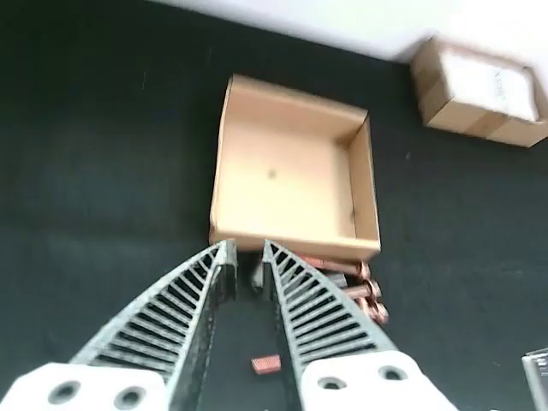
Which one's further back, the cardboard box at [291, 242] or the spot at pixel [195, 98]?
The spot at pixel [195, 98]

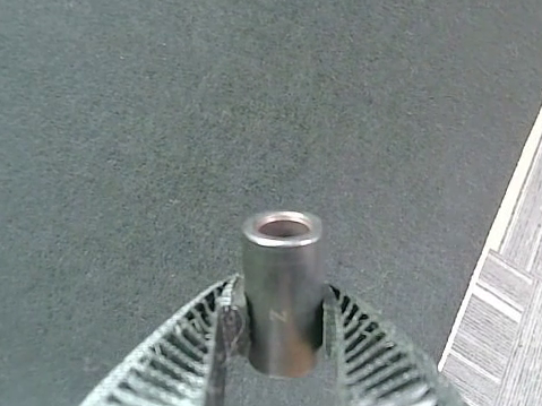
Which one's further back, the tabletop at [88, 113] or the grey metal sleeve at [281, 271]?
The tabletop

